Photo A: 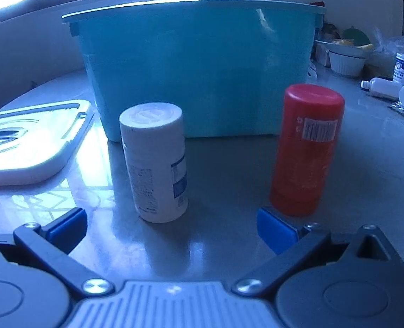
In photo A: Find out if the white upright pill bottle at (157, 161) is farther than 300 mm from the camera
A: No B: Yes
A
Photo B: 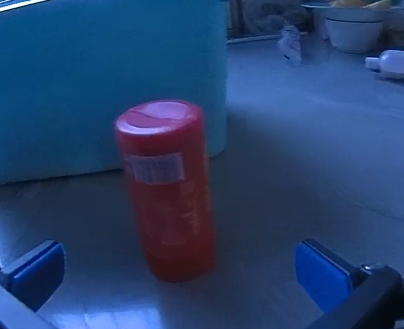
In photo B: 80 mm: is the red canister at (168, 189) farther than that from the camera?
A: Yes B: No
A
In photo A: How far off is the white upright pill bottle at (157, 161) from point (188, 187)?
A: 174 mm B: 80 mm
B
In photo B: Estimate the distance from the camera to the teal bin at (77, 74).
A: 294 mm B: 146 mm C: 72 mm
A
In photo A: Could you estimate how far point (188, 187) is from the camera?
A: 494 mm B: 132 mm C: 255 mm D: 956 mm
C
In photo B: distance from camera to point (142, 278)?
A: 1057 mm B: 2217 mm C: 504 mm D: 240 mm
D
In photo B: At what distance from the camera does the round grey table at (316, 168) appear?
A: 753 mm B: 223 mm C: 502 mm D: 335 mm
D
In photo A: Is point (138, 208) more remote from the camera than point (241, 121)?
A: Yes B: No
B
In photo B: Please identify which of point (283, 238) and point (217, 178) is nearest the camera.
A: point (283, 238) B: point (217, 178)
A
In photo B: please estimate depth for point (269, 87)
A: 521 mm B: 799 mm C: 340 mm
A
